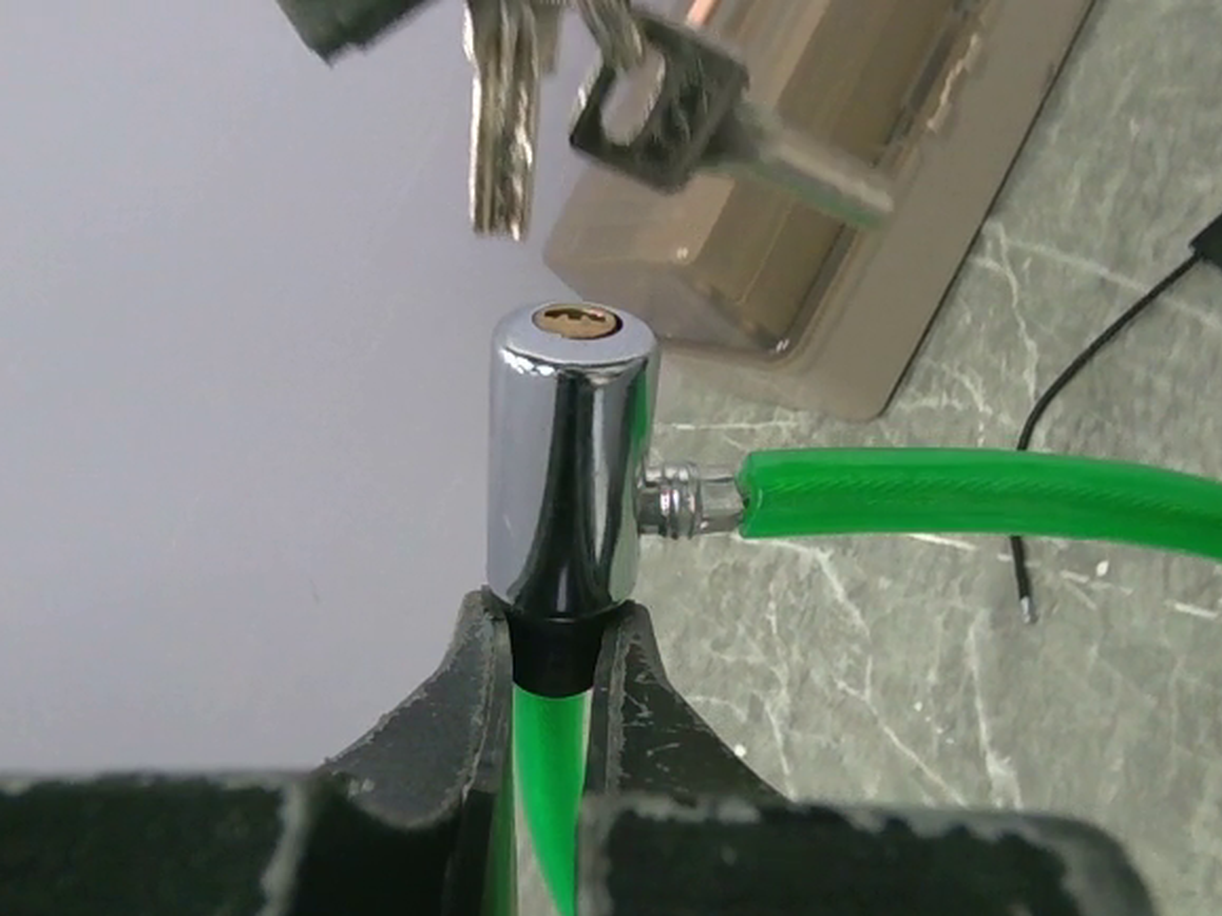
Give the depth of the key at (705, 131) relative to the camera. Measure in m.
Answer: 0.106 m
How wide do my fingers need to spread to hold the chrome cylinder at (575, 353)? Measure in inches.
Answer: 0.8 in
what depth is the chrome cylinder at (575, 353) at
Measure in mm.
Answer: 110 mm
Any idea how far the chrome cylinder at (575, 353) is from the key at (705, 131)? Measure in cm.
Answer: 3.0 cm
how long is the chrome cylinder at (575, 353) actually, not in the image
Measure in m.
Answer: 0.043 m
